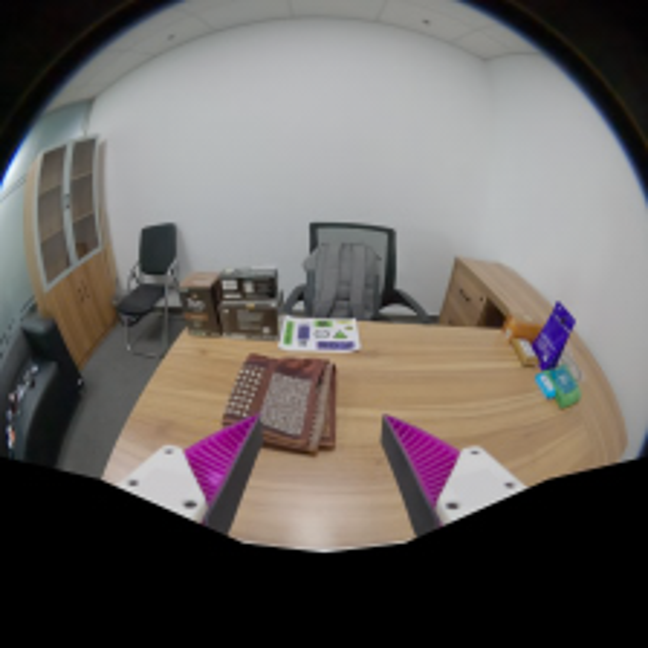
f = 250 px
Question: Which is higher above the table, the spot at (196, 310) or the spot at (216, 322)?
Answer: spot at (196, 310)

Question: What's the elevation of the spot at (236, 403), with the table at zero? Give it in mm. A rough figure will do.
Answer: 41

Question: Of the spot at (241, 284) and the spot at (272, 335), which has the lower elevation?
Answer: spot at (272, 335)

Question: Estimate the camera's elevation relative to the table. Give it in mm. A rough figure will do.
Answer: 388

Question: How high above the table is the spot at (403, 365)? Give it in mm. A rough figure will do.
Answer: 0

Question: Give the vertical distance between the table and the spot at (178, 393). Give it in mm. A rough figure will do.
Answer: 0

